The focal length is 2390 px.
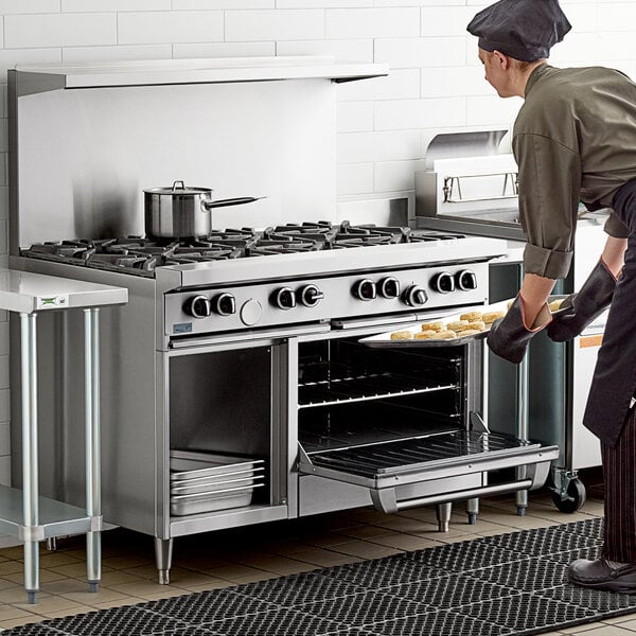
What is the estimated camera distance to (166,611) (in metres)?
6.75

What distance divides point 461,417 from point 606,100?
1.78 m

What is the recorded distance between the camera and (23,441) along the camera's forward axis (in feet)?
22.2

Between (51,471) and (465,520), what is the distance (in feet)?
5.02

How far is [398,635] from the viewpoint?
641cm

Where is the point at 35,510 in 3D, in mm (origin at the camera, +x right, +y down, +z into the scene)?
(-807, 550, 6826)

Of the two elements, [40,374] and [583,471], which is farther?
[583,471]

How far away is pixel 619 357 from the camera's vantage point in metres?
6.66

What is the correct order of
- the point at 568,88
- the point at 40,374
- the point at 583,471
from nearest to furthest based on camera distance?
the point at 568,88
the point at 40,374
the point at 583,471

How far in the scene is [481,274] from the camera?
7.94 meters

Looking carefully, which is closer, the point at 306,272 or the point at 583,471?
the point at 306,272

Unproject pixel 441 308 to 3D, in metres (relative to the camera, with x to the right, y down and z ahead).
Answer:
(0.40, -0.03, 7.82)

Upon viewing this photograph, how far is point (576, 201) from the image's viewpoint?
655 cm

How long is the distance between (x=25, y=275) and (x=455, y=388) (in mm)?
1561

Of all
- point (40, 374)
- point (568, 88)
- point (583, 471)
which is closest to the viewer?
point (568, 88)

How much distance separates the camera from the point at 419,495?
7489mm

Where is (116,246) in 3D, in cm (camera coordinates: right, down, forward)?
(-64, -23, 758)

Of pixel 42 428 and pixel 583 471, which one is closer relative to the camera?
pixel 42 428

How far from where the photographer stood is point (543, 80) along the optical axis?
6.62 meters

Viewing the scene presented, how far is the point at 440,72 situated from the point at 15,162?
6.93 feet

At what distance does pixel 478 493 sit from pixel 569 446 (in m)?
0.90

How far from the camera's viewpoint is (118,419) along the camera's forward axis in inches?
287

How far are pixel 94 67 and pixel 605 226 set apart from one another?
1.80 meters
